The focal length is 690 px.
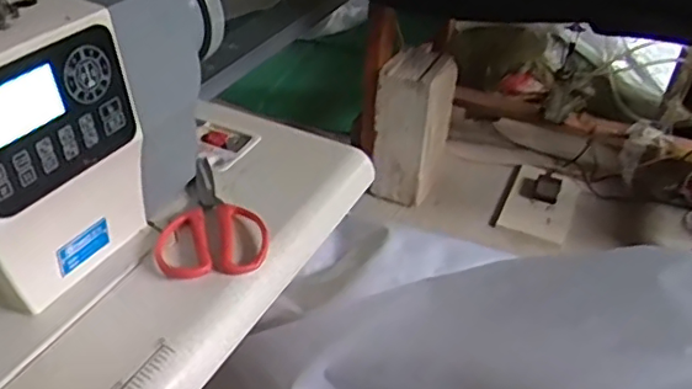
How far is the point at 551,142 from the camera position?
204.6 cm

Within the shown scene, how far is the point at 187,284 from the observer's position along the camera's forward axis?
0.617 metres

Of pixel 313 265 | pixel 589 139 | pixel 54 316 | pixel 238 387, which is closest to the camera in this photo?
pixel 54 316

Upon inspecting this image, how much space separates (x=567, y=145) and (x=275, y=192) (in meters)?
1.489

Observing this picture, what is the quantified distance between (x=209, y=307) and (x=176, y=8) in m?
0.275

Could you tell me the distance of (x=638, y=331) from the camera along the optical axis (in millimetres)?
725

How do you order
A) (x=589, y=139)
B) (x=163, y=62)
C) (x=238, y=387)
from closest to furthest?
(x=163, y=62) < (x=238, y=387) < (x=589, y=139)

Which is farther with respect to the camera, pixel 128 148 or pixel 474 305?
pixel 474 305

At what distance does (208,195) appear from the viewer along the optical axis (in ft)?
2.364

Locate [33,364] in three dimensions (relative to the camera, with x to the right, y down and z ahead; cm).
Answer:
(-24.7, 13.5, 54.4)

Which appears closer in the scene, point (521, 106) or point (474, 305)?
point (474, 305)

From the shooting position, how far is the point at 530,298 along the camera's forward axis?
76.0 cm

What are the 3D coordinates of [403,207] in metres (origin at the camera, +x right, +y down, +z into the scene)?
(0.165, 0.037, 1.979)

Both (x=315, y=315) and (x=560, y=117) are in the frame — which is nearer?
(x=315, y=315)

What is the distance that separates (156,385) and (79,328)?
0.088m

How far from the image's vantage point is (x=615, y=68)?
1861 millimetres

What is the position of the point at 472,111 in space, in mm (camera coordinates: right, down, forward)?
(382, -252, 2085)

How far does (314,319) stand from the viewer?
0.856 meters

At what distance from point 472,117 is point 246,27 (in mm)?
828

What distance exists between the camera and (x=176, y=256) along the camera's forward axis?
644mm

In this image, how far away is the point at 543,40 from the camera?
1.978 m

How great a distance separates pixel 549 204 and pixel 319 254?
1022mm

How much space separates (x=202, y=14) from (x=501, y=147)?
5.140 feet
